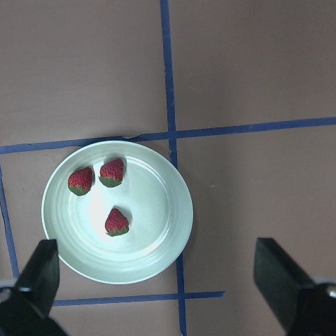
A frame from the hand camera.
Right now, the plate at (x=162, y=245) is 30.3 centimetres from the gripper tips.
